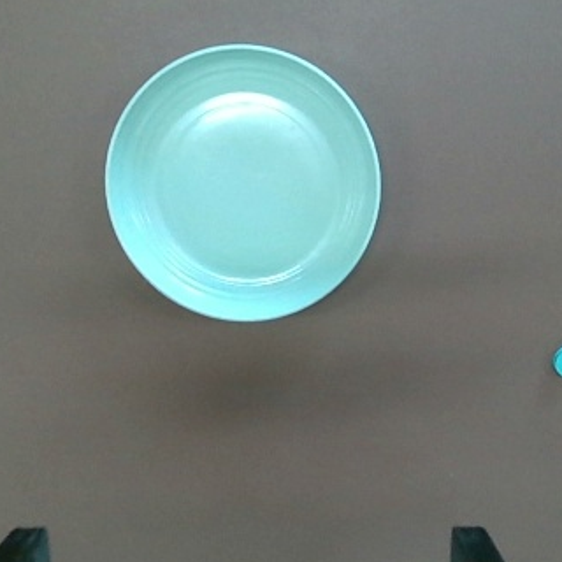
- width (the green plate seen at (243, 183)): 198 mm
